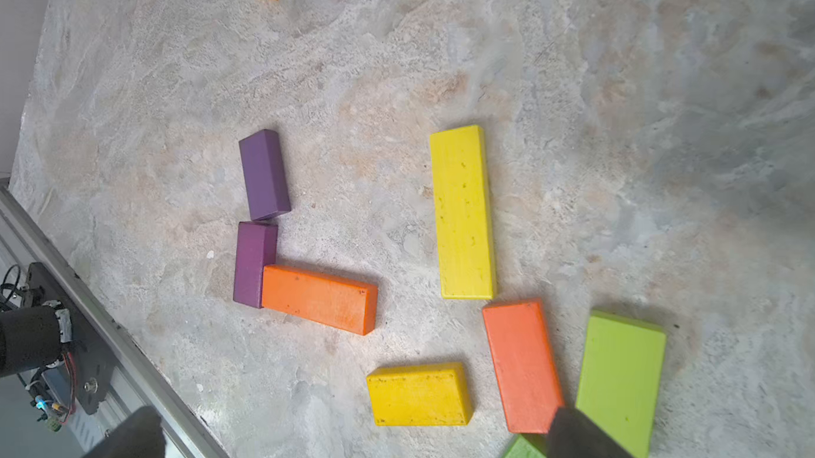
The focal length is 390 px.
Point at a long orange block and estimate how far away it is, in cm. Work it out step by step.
Position in the image: (334, 301)
Edges: (314, 320), (324, 274)
Size in the image = √((324 − 314)² + (320 − 274)²) = 47 px
Real size ≈ 3.1 cm
Distance from the camera = focal length × real size / size in the image = 390 × 3.1 / 47 = 25.7 cm
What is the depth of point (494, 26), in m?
0.23
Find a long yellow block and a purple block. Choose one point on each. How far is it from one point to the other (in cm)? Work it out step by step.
Long yellow block: at (463, 230), depth ≈ 22.4 cm
Purple block: at (260, 150), depth ≈ 30.6 cm
Difference across the image ≈ 14.5 cm
Depth difference = 30.6 − 22.4 = 8.2 cm
Straight-line distance = √(difference across the image² + depth difference²) = √(14.5² + 8.2²) = 16.7 cm
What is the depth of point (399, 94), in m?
0.26
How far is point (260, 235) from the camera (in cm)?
30.5
